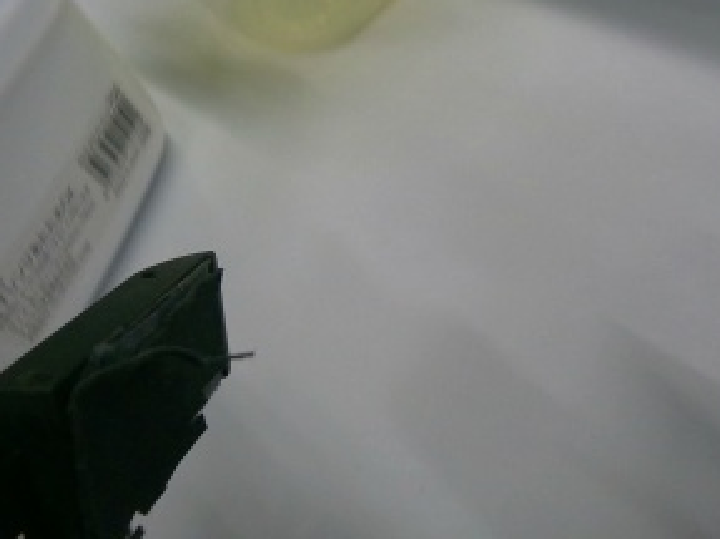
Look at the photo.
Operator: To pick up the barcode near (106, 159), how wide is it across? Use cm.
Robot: 1.2 cm
